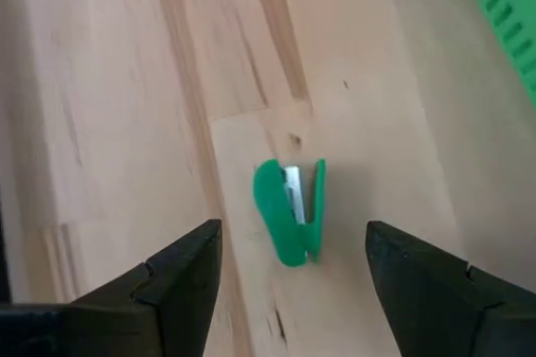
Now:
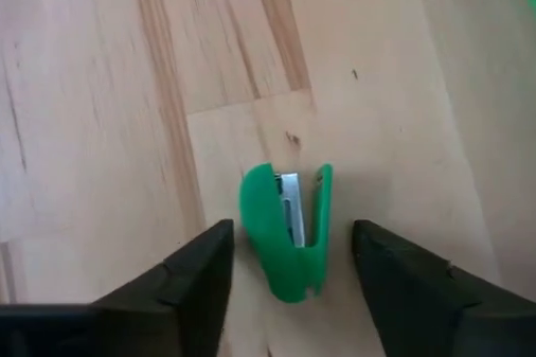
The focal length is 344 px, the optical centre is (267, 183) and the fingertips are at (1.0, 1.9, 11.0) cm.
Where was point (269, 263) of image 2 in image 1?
[276, 237]
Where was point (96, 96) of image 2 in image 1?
[136, 106]
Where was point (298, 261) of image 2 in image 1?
[299, 235]
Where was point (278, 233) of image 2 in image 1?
[282, 215]
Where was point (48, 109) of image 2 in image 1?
[97, 117]
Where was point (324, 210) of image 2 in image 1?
[319, 195]
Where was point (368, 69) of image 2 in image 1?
[355, 79]
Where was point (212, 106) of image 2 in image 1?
[229, 114]
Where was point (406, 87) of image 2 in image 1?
[386, 96]
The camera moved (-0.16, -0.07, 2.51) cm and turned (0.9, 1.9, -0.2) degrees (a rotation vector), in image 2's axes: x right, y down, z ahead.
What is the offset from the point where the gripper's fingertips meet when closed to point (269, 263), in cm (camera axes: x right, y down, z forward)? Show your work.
Match in image 1: (276, 237)
Lens distortion: small
Corrected for the turn = (276, 237) rotated by (-0.9, -1.9, 0.2) degrees = (264, 243)
Parallax in y = 243 - 263 = -20 px
Pixels from centre = 243 - 183 = 60 px
Depth = (focal length · move down - pixels from centre · move ahead) / parallax = (344 · (-0.07) - 60 · 2.51) / (-20) = (-24.08 - 150.6) / (-20) = -174.68 / (-20) = 8.7 cm
Right of the camera = (x - centre x) · depth / focal length = (269 - 267) · 8.7 / 344 = 0.1 cm
Down from the camera = (y - centre y) · depth / focal length = (263 - 183) · 8.7 / 344 = 2.0 cm
From the fingertips = (right, down, depth) - fingertips = (0.1, 2.0, 8.7) - (1.0, 1.9, 11.0) = (-0.9, 0.1, -2.3) cm
Is that point where the fingertips would close? yes
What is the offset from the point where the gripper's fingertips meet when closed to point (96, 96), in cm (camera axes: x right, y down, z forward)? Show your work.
Match in image 1: (136, 106)
Lens distortion: small
Corrected for the turn = (136, 106) rotated by (-0.9, -1.9, 0.2) degrees = (124, 110)
Parallax in x = 124 - 96 = 28 px
Pixels from centre = 124 - 267 = -143 px
Depth = (focal length · move right - pixels from centre · move ahead) / parallax = (344 · (-0.16) - (-143) · 2.51) / 28 = (-55.04 - (-358.93)) / 28 = 303.89 / 28 = 10.9 cm
Right of the camera = (x - centre x) · depth / focal length = (96 - 267) · 10.9 / 344 = -5.4 cm
Down from the camera = (y - centre y) · depth / focal length = (96 - 183) · 10.9 / 344 = -2.8 cm
From the fingertips = (right, down, depth) - fingertips = (-5.4, -2.8, 10.9) - (1.0, 1.9, 11.0) = (-6.4, -4.7, -0.1) cm
Is that point where the fingertips would close? no
